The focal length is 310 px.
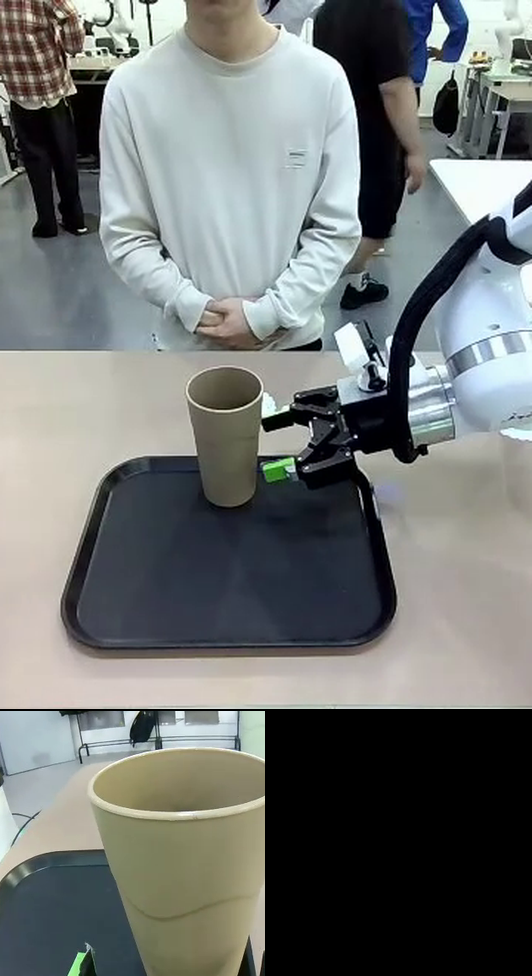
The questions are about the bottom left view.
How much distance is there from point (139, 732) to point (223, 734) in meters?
1.047

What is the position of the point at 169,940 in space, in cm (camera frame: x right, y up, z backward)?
(1.6, -4.4, -13.5)

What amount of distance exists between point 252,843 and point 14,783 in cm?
395.5

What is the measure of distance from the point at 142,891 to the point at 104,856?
24.3 centimetres

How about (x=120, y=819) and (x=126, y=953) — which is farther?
(x=126, y=953)

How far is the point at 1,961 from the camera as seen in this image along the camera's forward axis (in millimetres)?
255

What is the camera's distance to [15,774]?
13.172 feet

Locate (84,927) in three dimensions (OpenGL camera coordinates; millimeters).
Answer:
(-46, -78, -279)

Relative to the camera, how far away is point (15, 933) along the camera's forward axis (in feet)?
0.928

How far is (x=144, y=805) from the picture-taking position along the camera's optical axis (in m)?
0.170

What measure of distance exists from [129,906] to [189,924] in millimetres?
30

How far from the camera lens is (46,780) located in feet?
11.411

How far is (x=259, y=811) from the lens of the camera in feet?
0.323

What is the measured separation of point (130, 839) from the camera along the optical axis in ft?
0.352

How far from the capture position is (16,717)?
3.675 meters

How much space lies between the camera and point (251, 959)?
0.204 metres

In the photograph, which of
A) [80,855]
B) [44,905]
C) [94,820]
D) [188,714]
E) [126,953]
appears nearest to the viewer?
[126,953]

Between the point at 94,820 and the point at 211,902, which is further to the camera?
the point at 94,820

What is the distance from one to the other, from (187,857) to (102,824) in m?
0.036

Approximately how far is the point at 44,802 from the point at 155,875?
9.647 feet

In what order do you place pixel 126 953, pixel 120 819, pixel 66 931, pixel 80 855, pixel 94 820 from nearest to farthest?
pixel 120 819, pixel 126 953, pixel 66 931, pixel 80 855, pixel 94 820

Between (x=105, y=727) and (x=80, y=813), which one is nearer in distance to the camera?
(x=80, y=813)

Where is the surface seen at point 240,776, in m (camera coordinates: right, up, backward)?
(0.055, 0.036, -0.149)
